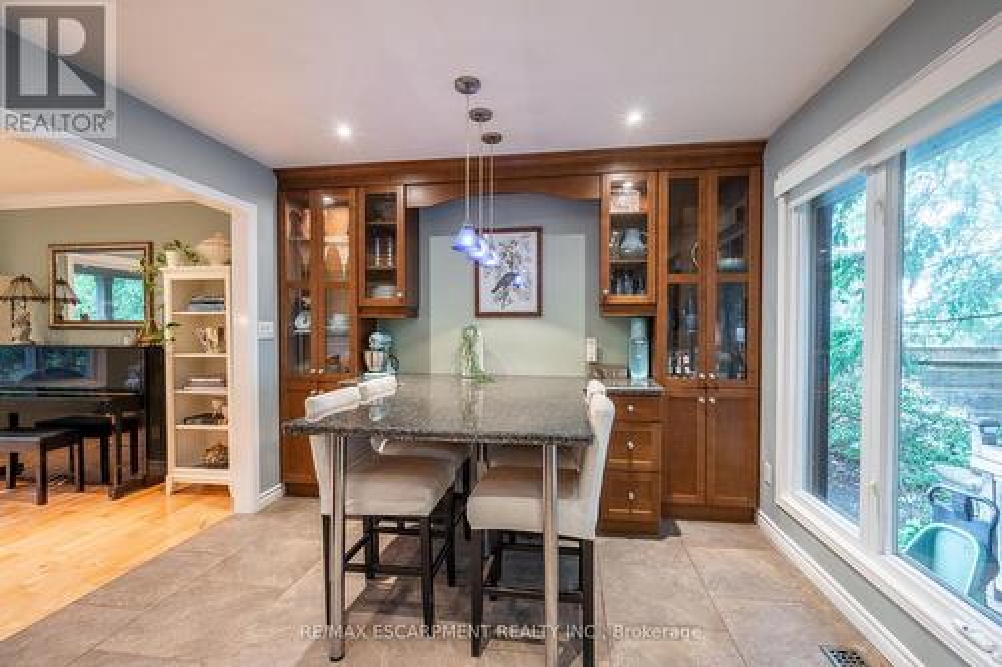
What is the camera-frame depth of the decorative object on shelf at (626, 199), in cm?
325.4
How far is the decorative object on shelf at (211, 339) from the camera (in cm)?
384.8
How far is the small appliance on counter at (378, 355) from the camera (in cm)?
362.9
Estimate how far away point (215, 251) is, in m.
3.694
